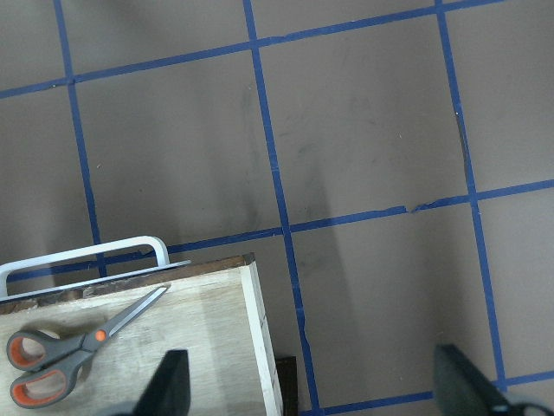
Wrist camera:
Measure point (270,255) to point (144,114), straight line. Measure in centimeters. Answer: 24.0 cm
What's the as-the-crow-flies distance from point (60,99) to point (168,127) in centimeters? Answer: 14.6 cm
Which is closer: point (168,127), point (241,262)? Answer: point (241,262)
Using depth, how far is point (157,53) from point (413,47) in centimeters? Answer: 32.2 cm
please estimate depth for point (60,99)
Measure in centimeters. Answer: 51.4 cm
